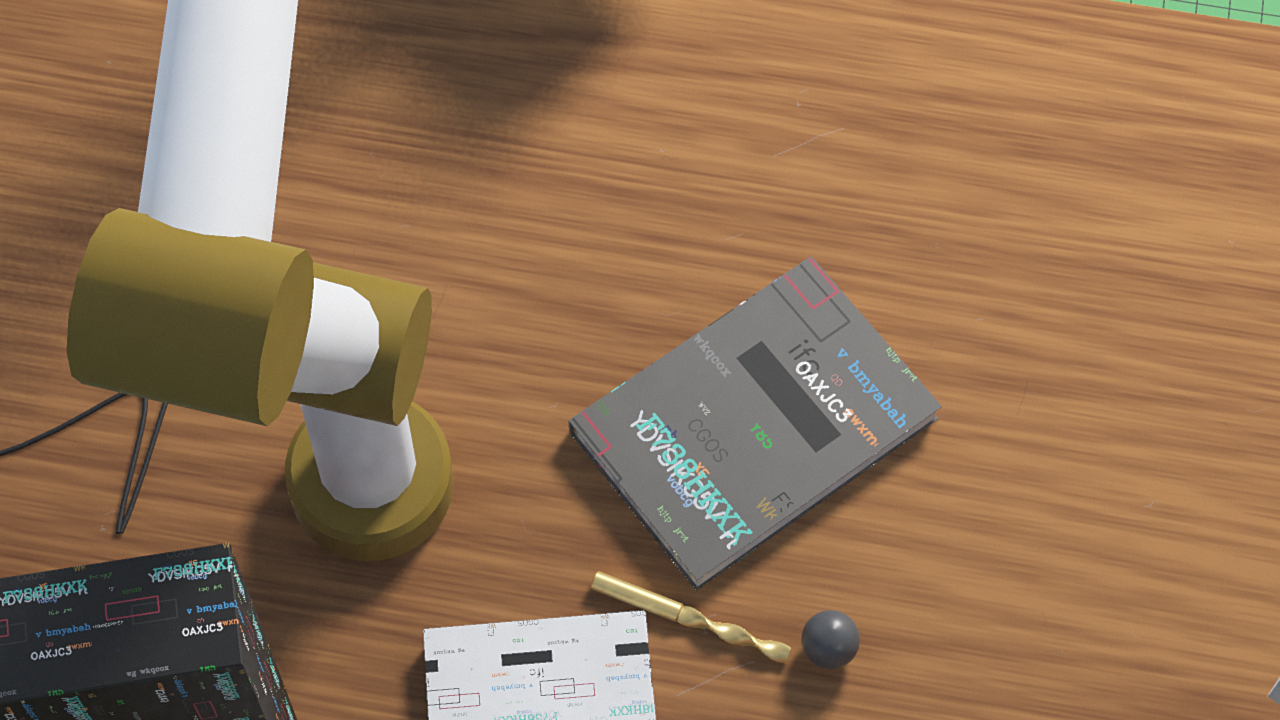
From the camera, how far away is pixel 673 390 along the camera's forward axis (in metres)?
1.48

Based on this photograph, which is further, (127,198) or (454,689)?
(127,198)

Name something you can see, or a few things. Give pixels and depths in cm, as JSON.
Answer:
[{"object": "ball", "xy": [830, 639], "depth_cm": 140.0}]

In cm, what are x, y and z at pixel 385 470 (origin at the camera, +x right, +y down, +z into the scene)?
(-13.8, 6.0, 138.9)

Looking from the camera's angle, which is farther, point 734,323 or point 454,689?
point 734,323

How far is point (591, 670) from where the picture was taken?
1408 millimetres

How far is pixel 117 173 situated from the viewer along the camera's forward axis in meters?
1.55

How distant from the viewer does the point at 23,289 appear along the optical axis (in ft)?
4.99

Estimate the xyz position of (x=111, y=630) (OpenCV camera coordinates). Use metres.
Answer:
(-0.231, 0.118, 1.117)

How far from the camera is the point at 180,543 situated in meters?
1.46

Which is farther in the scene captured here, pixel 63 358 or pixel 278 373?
pixel 63 358

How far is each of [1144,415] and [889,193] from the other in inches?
8.06

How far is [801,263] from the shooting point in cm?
151.4

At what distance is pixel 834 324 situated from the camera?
149.6 cm

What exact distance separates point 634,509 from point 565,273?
0.16m

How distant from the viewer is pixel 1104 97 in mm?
1584

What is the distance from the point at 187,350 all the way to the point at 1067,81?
77.0cm

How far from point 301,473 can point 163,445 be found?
0.320 feet
